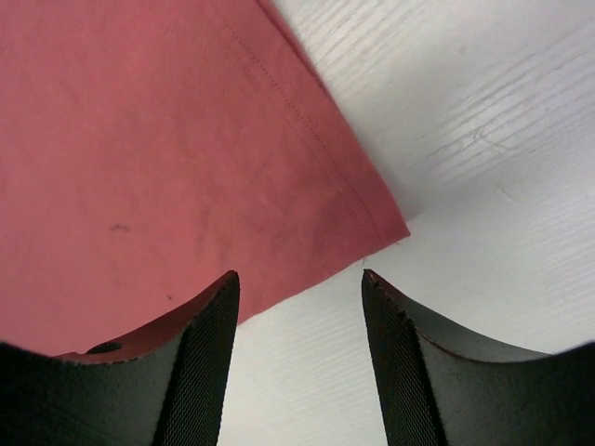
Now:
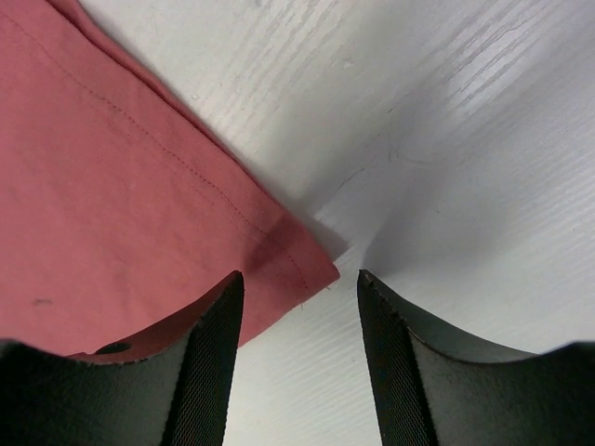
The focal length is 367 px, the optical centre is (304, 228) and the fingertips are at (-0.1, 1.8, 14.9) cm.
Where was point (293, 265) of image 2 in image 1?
[368, 219]
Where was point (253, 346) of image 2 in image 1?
[308, 295]
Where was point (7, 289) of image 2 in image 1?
[92, 211]
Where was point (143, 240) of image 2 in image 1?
[238, 180]
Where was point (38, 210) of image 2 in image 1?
[151, 139]
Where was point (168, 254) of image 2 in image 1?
[256, 196]
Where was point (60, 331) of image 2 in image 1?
[126, 259]
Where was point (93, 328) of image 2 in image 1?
[159, 260]
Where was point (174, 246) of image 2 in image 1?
[264, 190]
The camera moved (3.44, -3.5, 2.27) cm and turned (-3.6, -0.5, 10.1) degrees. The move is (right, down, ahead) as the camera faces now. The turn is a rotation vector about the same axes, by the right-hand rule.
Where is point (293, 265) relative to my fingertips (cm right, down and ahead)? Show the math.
Same point in image 1: (368, 219)
Lens distortion: small
Corrected for the turn = (368, 219) rotated by (3.6, 0.5, -10.1) degrees = (367, 184)
Shift in y = 184 - 265 = -81 px
Pixels from centre = 184 - 228 = -44 px
Depth = (focal length * move down - pixels from centre * move ahead) / shift = (367 * (-3.5) - (-44) * 2.27) / (-81) = (-1284.5 - (-99.88)) / (-81) = -1184.62 / (-81) = 14.6 cm
Right of the camera = (x - centre x) * depth / focal length = (293 - 304) * 14.6 / 367 = -0.4 cm
Down from the camera = (y - centre y) * depth / focal length = (265 - 228) * 14.6 / 367 = 1.5 cm
From the fingertips = (right, down, depth) - fingertips = (-0.4, 1.5, 14.6) - (-0.1, 1.8, 14.9) = (-0.3, -0.3, -0.3) cm
Between the fingers? yes
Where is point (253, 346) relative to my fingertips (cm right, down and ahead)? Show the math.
Same point in image 1: (308, 295)
Lens distortion: small
Corrected for the turn = (308, 295) rotated by (3.6, 0.5, -10.1) degrees = (321, 270)
Shift in y = 270 - 346 = -76 px
Pixels from centre = 270 - 228 = 42 px
Depth = (focal length * move down - pixels from centre * move ahead) / shift = (367 * (-3.5) - 42 * 2.27) / (-76) = (-1284.5 - 95.34) / (-76) = -1379.84 / (-76) = 18.2 cm
Right of the camera = (x - centre x) * depth / focal length = (253 - 304) * 18.2 / 367 = -2.5 cm
Down from the camera = (y - centre y) * depth / focal length = (346 - 228) * 18.2 / 367 = 5.9 cm
From the fingertips = (right, down, depth) - fingertips = (-2.5, 5.9, 18.2) - (-0.1, 1.8, 14.9) = (-2.4, 4.1, 3.3) cm
Between the fingers? no
